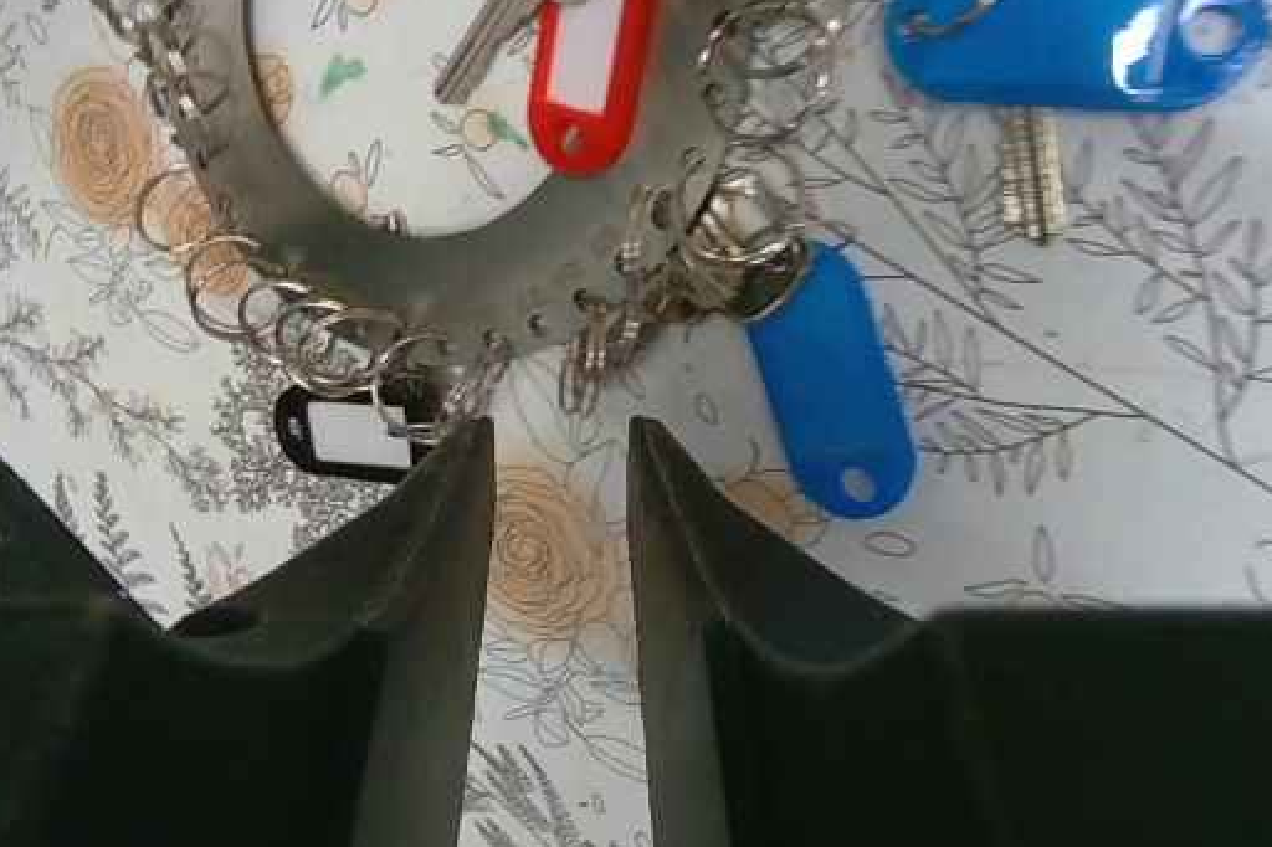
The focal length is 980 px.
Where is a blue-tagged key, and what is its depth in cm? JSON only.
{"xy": [818, 346], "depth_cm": 16.4}
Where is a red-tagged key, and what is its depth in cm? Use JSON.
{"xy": [592, 65], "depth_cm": 17.0}
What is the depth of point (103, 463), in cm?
27.2
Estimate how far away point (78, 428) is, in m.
0.274
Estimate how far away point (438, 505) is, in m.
0.105
